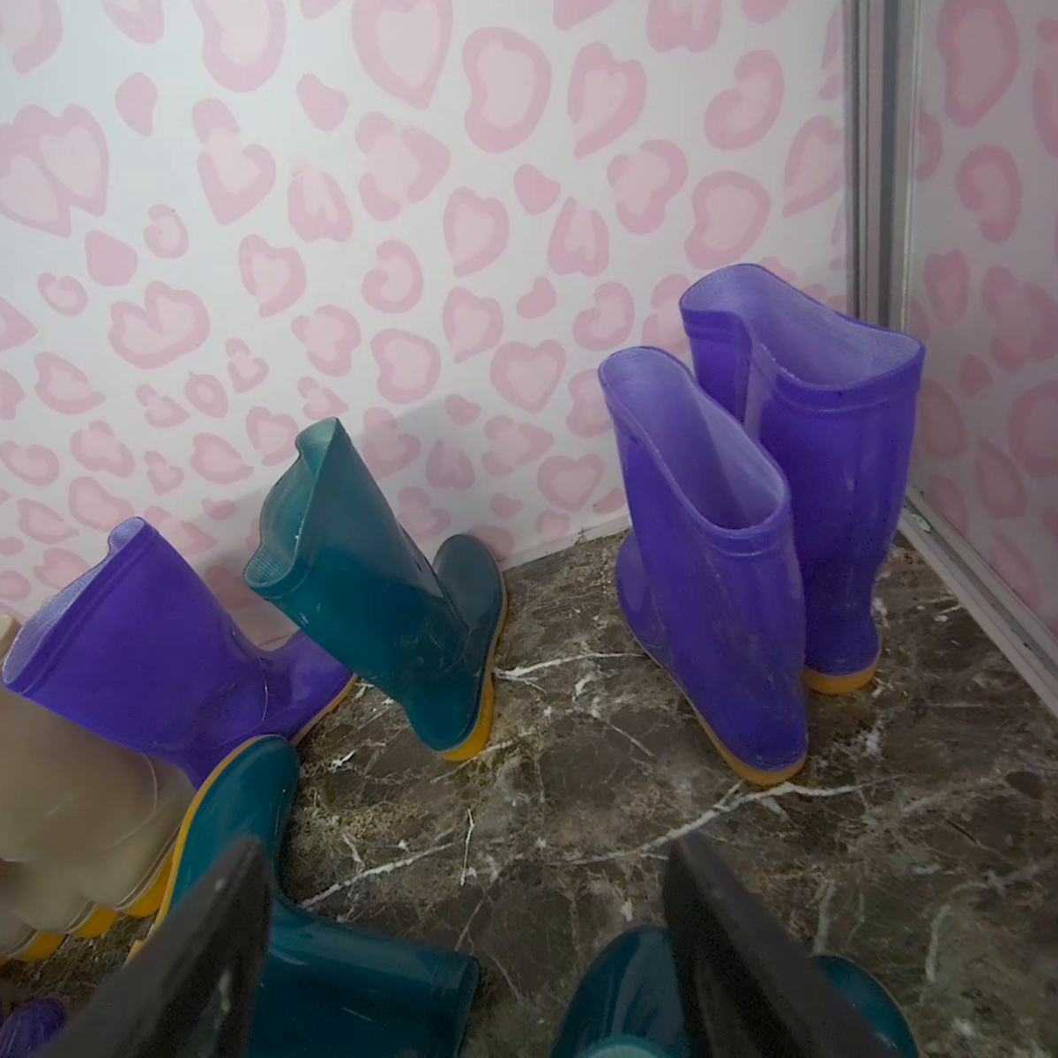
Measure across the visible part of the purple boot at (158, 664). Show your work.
True size: about 21.4 cm
Edge pixels: (59, 593), (257, 735)
Apparent size = sqrt((257 - 59)^2 + (735 - 593)^2) = 244 px
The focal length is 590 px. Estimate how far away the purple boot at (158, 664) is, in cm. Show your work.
Depth = focal length * true size / apparent size = 590 * 21.4 / 244 = 51.7 cm
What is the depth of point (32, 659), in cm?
42.6
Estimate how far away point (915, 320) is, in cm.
51.0
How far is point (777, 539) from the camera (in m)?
0.245
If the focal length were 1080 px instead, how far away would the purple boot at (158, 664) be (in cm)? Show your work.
Depth = focal length * true size / apparent size = 1080 * 21.4 / 244 = 94.7 cm
